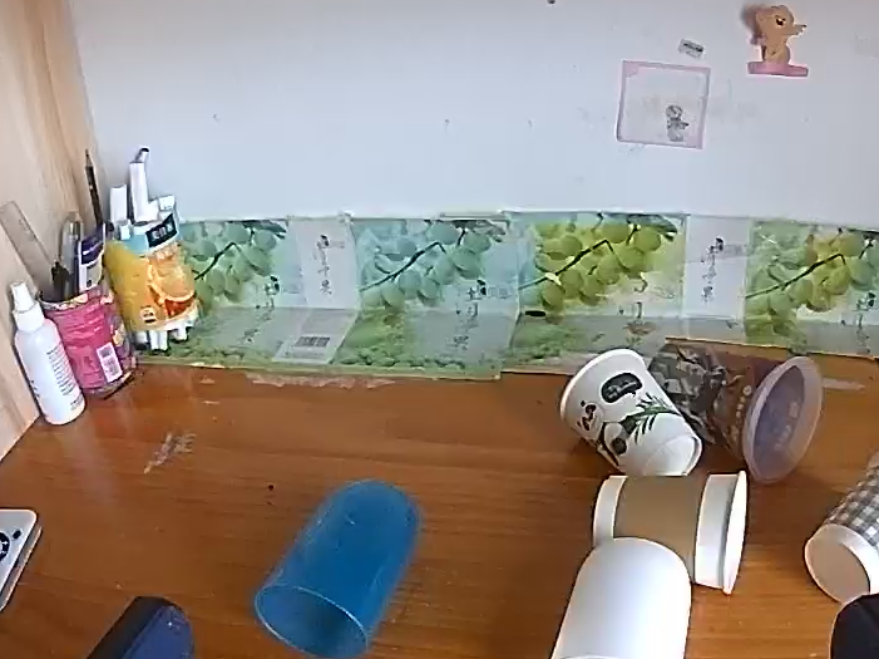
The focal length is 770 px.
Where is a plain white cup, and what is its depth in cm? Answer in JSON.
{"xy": [622, 625], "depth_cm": 36.4}
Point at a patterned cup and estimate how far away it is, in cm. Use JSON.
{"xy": [745, 406], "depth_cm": 48.7}
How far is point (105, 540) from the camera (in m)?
0.498
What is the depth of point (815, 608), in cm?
42.6
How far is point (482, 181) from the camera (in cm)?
65.6
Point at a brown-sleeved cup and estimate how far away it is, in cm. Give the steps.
Pixel: (676, 525)
Endpoints: (593, 524), (745, 533)
Size in the image = sqrt((745 - 593)**2 + (533 - 524)**2) = 152 px
True size ~ 8.8 cm
Distance from the camera = focal length * true size / size in the image = 770 * 8.8 / 152 = 44.6 cm
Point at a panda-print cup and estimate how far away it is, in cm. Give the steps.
Pixel: (628, 412)
Endpoints: (599, 454), (665, 392)
Size in the image = sqrt((665 - 599)**2 + (454 - 392)**2) = 91 px
True size ~ 6.1 cm
Distance from the camera = focal length * true size / size in the image = 770 * 6.1 / 91 = 51.6 cm
